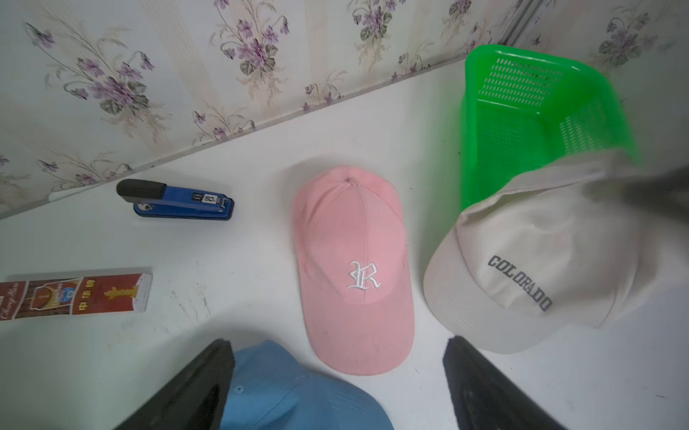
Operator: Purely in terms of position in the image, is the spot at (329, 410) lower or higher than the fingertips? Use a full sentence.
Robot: The spot at (329, 410) is lower in the image.
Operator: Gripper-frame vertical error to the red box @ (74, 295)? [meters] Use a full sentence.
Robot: The gripper's vertical error to the red box @ (74, 295), expressed in its own frame, is 0.157 m down.
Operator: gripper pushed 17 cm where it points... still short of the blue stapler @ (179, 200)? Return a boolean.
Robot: True
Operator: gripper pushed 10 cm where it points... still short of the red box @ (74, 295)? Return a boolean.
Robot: True
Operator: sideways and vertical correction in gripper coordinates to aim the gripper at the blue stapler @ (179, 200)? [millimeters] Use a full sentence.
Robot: To center the blue stapler @ (179, 200) on the tool axis, the gripper moves 240 mm to the left and 61 mm down.
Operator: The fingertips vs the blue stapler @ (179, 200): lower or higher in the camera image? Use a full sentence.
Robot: The fingertips are lower in the camera image.
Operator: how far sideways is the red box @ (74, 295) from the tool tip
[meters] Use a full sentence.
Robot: Measured sideways from the fingers, the position of the red box @ (74, 295) is 0.364 m to the left.
